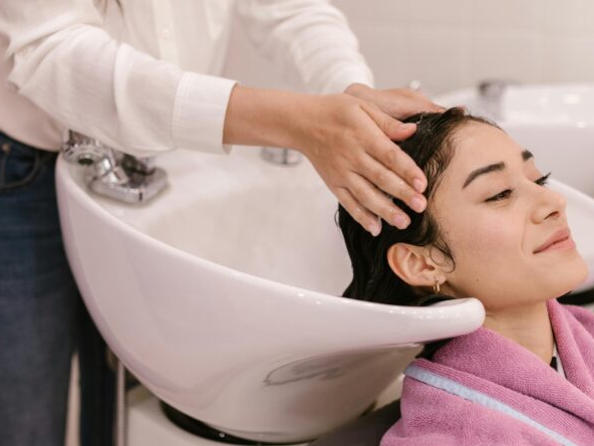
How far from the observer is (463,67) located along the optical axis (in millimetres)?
1952

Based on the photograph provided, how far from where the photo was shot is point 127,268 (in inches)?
38.4

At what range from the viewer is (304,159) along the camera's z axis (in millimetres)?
1329

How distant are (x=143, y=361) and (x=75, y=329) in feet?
1.32

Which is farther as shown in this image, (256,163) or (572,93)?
(572,93)

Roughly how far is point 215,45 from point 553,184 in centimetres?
52

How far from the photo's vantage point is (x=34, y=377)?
4.43ft

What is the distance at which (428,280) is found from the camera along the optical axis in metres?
0.95

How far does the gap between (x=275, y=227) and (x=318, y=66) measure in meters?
0.24

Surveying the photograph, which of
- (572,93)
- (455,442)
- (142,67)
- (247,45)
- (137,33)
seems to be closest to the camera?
(455,442)

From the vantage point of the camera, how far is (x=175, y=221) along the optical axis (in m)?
1.20

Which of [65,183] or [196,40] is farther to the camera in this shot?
[196,40]

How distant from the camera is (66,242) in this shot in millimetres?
1146

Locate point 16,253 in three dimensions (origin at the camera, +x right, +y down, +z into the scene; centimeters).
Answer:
(-40, 4, 130)

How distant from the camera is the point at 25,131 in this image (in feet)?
4.11

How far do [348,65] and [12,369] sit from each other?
660 millimetres

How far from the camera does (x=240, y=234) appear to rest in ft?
4.13

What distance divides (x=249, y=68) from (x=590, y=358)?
4.46 ft

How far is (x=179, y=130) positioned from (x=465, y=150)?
0.33 metres

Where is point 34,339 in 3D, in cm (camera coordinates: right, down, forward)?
(-39, 17, 133)

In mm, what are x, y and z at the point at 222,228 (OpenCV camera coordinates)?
(-104, 8, 1247)

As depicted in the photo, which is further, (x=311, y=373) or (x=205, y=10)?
(x=205, y=10)

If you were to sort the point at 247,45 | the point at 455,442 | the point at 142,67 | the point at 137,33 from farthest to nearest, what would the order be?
the point at 247,45 > the point at 137,33 > the point at 142,67 > the point at 455,442
